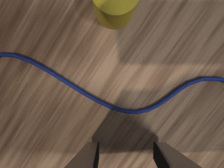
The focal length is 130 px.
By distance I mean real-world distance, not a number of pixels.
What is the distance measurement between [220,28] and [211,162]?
3.86 inches

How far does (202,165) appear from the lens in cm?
10.0

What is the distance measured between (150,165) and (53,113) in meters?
0.082

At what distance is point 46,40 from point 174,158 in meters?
0.105

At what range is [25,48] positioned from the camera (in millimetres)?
88

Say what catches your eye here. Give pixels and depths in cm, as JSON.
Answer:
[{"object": "cap", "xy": [114, 12], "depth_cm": 6.3}]

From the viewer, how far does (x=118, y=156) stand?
0.322ft

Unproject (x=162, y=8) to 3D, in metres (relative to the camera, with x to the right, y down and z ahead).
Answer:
(0.033, -0.049, 0.086)

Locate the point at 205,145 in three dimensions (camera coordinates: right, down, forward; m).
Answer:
(0.070, 0.046, 0.098)

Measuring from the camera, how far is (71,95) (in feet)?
0.302

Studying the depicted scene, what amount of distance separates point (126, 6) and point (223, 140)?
11.5 centimetres

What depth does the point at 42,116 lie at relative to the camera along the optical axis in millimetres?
93

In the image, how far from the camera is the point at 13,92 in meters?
0.091

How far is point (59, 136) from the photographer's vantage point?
0.313ft

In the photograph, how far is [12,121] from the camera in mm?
94
